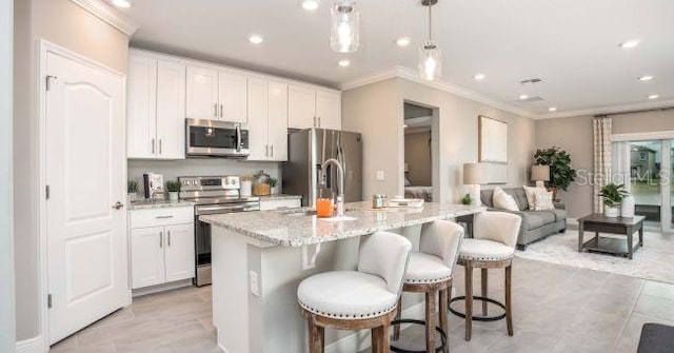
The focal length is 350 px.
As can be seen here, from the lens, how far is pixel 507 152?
7.19 metres

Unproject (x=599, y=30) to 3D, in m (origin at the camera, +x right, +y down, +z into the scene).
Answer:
(2.54, -1.41, 3.40)

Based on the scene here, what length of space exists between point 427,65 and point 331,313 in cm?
195

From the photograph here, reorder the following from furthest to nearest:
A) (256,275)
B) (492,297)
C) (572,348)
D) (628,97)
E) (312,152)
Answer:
(628,97)
(312,152)
(492,297)
(572,348)
(256,275)

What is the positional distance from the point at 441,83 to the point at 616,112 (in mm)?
4714

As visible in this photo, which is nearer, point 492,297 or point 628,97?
point 492,297

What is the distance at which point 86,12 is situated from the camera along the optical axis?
2752 mm

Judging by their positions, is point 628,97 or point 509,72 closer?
point 509,72

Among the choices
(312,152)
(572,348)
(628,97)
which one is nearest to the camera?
(572,348)

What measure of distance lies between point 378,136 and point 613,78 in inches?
142

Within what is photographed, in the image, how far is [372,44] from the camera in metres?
3.78

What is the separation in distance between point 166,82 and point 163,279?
2040mm

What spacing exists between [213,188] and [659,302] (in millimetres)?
4664

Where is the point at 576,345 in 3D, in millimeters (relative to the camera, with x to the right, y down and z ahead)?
(1637, 1151, 2410)

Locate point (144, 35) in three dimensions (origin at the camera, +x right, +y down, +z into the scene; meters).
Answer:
(-1.91, -1.40, 3.50)

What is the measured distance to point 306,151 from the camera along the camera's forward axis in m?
4.44

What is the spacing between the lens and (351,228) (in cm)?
183

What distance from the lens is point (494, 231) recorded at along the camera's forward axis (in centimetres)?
270

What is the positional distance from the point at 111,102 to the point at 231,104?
139 centimetres

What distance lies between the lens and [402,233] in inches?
109

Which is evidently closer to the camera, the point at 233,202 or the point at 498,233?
the point at 498,233

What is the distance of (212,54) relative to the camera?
407cm

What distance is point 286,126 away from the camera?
473 centimetres
